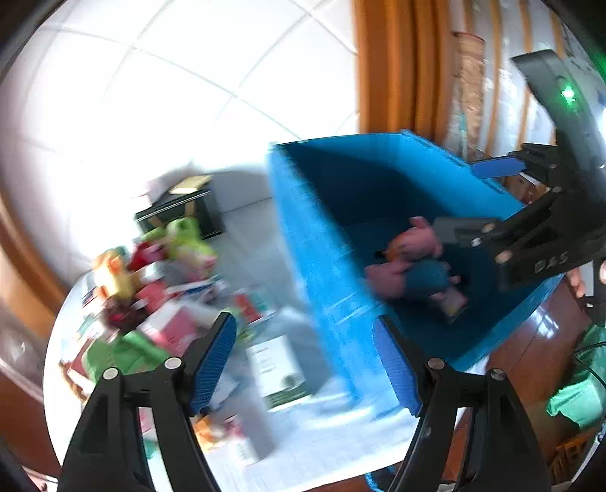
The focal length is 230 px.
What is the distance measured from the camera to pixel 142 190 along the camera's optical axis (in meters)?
0.583

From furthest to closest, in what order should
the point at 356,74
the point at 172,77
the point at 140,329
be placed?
1. the point at 356,74
2. the point at 172,77
3. the point at 140,329

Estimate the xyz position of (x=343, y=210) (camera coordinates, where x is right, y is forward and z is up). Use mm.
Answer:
(126, 698, 140)

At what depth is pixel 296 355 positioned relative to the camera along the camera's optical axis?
1.507 ft

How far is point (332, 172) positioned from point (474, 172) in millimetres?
464

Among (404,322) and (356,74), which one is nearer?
(404,322)

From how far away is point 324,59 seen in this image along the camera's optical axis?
0.621m

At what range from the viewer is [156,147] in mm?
607

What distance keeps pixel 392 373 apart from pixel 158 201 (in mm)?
783

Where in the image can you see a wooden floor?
(530, 360)

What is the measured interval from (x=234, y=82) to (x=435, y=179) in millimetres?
679

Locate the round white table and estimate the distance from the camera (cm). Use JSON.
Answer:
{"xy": [303, 435], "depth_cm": 33.8}

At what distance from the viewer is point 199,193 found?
0.655m

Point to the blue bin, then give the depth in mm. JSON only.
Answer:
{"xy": [326, 242], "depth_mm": 252}

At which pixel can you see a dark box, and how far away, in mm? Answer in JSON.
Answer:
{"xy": [178, 214], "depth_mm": 661}

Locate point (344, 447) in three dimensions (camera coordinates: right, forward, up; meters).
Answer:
(0.078, 0.313, -0.352)

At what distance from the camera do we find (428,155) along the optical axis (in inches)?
19.57

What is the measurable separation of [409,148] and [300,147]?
31.0 centimetres

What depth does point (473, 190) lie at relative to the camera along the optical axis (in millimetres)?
392

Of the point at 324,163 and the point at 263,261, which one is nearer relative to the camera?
the point at 324,163

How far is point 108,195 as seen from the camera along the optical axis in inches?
23.99
